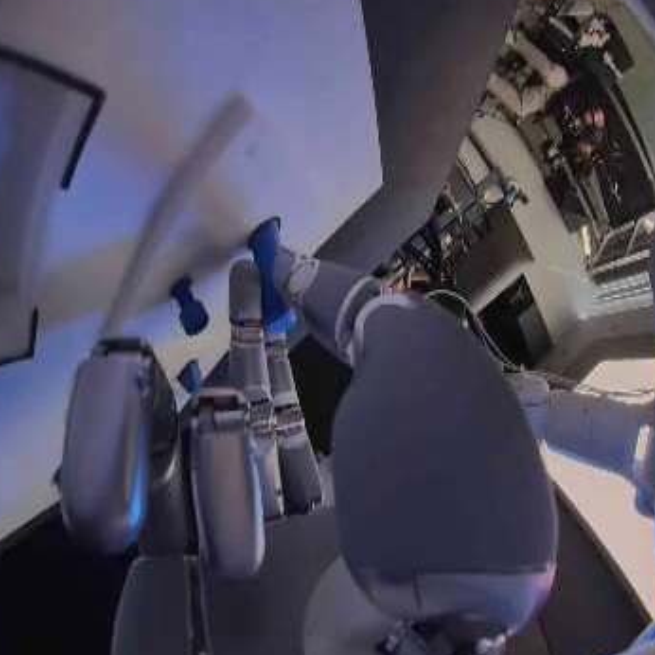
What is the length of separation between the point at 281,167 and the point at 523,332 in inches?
130.10

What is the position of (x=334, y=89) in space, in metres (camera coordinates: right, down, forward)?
(0.003, -0.081, 0.092)

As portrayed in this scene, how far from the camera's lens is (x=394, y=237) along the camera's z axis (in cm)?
46.0

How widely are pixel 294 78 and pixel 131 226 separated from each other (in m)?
0.070

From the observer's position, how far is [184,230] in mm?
90

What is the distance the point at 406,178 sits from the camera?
9.75 inches

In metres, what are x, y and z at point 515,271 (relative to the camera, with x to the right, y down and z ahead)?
(1.040, -0.274, 1.185)

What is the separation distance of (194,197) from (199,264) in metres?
0.035

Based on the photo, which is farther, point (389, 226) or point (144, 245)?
point (389, 226)

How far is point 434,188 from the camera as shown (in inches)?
14.16

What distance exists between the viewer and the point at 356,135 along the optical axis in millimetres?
130

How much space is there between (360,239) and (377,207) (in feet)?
0.194

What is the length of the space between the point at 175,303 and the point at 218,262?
0.029 meters

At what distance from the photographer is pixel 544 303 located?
2.320 meters

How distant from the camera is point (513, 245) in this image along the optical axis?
1.177 meters

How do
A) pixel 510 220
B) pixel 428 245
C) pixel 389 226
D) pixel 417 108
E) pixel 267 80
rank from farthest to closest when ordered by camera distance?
pixel 510 220, pixel 428 245, pixel 389 226, pixel 417 108, pixel 267 80

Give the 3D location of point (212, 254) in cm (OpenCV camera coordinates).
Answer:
(-5.5, -2.9, 11.6)

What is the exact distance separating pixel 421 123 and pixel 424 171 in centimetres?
10.6

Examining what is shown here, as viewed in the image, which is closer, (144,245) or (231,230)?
(144,245)

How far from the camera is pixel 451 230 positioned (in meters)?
1.318

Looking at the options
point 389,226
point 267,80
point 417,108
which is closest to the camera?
point 267,80

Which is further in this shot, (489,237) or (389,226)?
(489,237)

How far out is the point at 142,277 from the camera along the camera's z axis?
89mm
